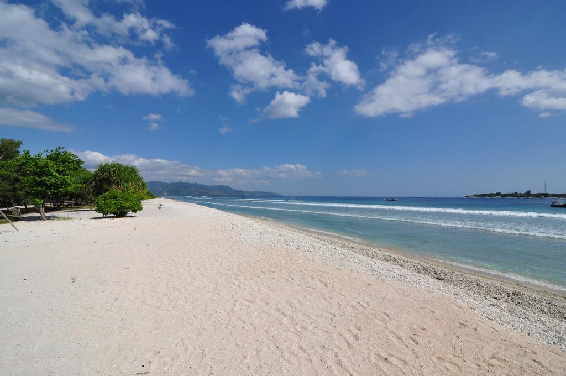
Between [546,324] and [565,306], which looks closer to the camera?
[546,324]

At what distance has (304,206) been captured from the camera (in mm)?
52594

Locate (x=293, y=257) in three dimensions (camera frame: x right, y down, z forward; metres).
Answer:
(0.37, 2.35, 8.38)

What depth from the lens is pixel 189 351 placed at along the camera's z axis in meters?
3.38

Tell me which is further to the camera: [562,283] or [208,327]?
[562,283]

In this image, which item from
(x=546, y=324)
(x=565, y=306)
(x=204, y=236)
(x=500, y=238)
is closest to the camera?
(x=546, y=324)

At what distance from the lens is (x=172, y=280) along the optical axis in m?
5.96

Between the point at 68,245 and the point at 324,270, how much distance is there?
9780 mm

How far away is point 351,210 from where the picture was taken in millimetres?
38594

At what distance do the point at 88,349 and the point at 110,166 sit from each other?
3078cm

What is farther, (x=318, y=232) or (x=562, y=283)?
(x=318, y=232)

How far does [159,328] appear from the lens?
3.90m

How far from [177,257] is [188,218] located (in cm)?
1309

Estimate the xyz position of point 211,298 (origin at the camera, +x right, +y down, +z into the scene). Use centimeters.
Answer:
(-145, 223, 500)

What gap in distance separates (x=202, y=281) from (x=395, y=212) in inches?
1279

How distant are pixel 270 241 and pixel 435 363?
26.7ft

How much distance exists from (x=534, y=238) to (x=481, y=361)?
16.4 metres

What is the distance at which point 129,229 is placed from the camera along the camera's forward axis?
1387 centimetres

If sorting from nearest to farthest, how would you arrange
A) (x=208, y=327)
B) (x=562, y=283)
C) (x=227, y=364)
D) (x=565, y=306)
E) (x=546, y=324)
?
(x=227, y=364)
(x=208, y=327)
(x=546, y=324)
(x=565, y=306)
(x=562, y=283)

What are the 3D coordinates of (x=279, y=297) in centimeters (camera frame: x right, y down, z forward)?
(-6, 228, 513)

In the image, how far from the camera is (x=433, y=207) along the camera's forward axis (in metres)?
48.3

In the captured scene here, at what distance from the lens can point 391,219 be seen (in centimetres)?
2425

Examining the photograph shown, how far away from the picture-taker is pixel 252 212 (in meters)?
35.8
